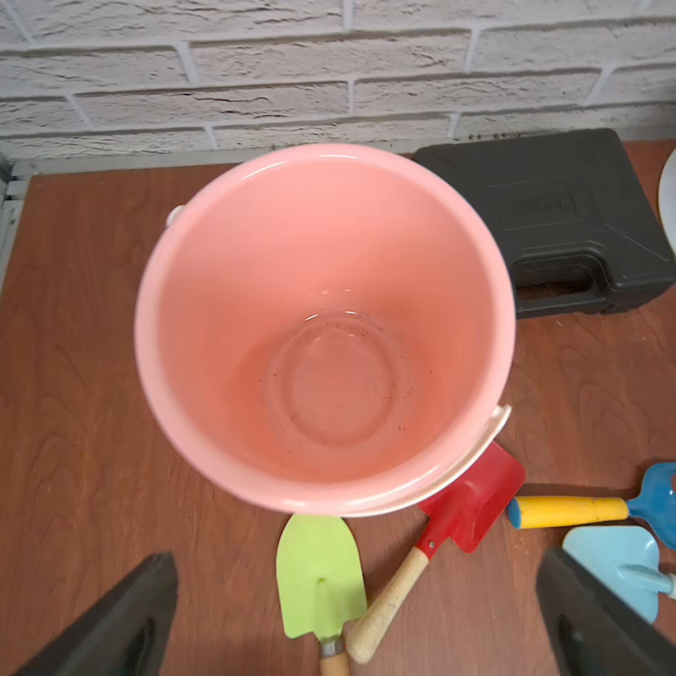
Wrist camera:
(1) Determine whether the matte green trowel near <320, 573> lies to the left or right of the gripper fingers in image coordinates.
Solution: left
(2) Does the smooth pink bucket near <324, 318> appear to the right of the jaws? Return a boolean.
Solution: false
(3) To reach the matte green trowel near <320, 573>, which vertical direction in the picture must the smooth pink bucket near <324, 318> travel?
Solution: down
